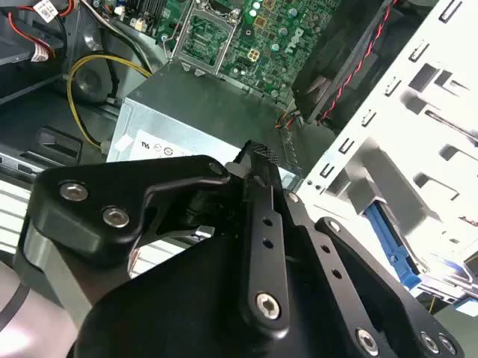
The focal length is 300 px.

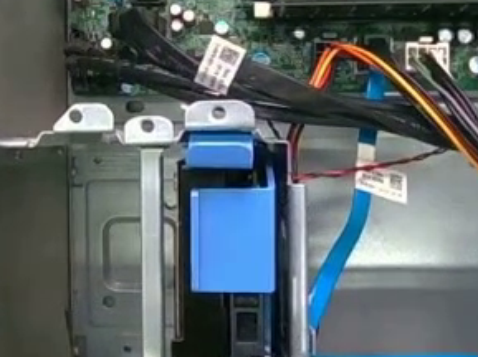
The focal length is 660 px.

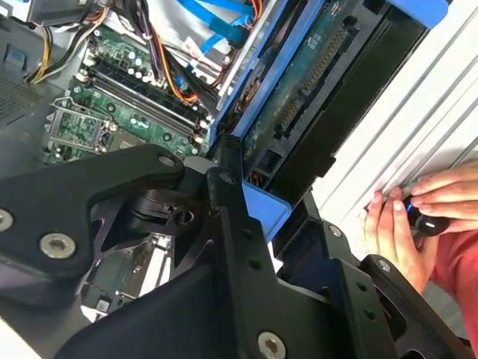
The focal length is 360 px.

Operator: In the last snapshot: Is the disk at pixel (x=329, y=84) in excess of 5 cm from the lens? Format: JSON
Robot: {"estimate": true}
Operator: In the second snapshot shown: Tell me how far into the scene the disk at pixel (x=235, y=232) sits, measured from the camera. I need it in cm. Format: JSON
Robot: {"estimate_cm": 16.6}
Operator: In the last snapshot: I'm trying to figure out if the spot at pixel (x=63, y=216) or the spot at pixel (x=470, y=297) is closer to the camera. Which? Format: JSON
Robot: {"estimate": "spot at pixel (x=63, y=216)"}
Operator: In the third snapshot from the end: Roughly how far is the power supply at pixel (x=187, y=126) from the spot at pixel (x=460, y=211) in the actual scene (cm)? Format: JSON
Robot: {"estimate_cm": 43.7}
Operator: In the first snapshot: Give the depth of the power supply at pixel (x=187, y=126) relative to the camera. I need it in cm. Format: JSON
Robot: {"estimate_cm": 21.0}
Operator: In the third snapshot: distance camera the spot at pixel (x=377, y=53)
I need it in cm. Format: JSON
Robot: {"estimate_cm": 11.0}
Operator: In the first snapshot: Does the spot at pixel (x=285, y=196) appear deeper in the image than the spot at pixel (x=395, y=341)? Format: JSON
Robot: {"estimate": true}
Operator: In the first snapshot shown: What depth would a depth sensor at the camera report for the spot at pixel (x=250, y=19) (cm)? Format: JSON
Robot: {"estimate_cm": 29.5}
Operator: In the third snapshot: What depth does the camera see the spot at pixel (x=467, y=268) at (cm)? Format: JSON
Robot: {"estimate_cm": 60.3}
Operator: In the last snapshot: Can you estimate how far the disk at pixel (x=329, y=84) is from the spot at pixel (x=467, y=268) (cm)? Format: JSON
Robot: {"estimate_cm": 63.2}
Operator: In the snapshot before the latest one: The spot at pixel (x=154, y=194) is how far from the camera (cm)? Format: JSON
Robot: {"estimate_cm": 16.9}
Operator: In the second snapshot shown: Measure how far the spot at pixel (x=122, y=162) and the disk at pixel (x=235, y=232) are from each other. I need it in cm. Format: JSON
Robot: {"estimate_cm": 16.5}
